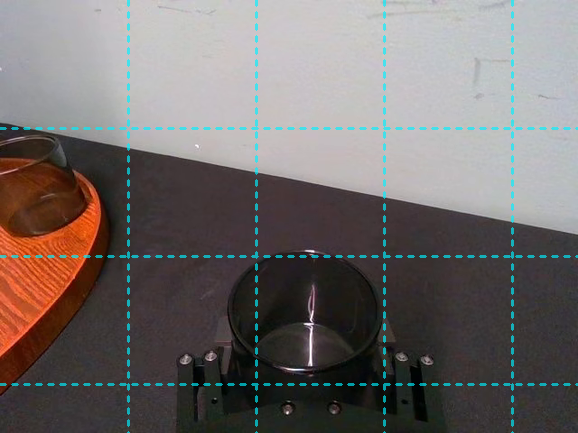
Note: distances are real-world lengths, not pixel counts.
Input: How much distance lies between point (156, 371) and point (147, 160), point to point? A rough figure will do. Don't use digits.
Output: twenty-nine centimetres
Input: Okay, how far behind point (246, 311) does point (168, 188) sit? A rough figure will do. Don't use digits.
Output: eighteen centimetres
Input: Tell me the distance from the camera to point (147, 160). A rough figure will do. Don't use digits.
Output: forty-two centimetres
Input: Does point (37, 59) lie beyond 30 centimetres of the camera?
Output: yes
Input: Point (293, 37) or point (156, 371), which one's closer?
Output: point (156, 371)
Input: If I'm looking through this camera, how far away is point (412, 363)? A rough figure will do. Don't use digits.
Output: fifteen centimetres
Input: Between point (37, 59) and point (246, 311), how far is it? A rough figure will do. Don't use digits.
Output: forty-five centimetres
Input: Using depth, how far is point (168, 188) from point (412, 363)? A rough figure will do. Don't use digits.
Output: twenty-nine centimetres
